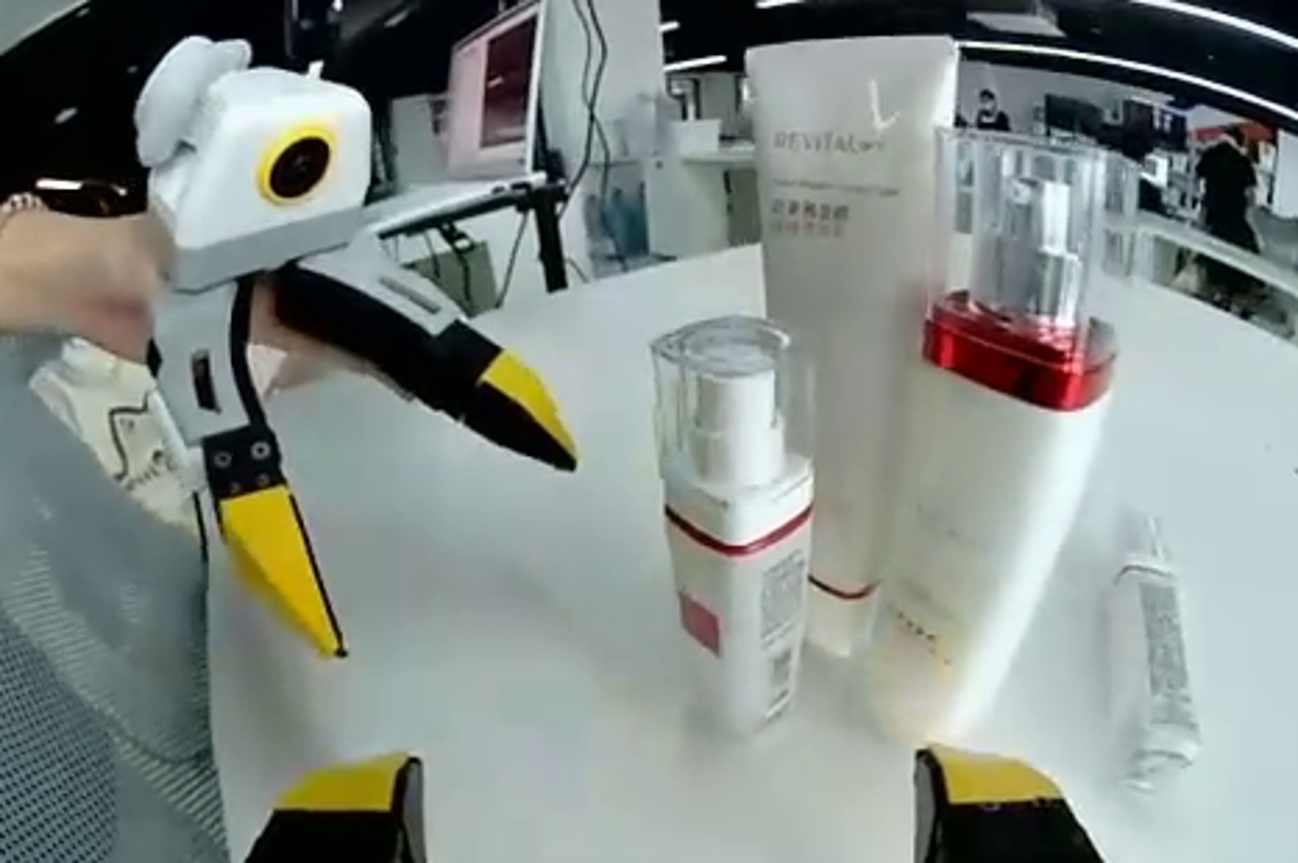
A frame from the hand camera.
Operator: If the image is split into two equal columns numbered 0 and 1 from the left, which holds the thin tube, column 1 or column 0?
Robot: column 1
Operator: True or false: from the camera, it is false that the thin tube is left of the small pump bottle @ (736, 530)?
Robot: true
